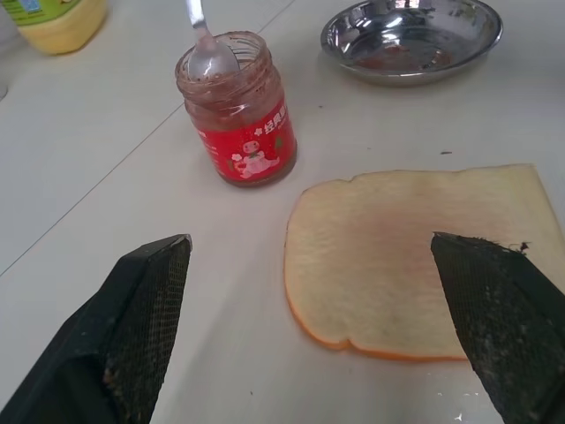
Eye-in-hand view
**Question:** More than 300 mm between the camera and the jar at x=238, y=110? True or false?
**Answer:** false

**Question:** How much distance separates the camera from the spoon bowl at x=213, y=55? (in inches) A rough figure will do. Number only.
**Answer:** 8

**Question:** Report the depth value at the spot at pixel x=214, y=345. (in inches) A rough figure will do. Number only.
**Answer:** 7

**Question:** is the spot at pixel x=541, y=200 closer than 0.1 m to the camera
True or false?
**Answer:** false

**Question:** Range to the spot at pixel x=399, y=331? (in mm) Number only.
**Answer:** 152

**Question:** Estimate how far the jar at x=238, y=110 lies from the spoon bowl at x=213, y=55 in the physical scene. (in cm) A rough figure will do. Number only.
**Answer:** 4

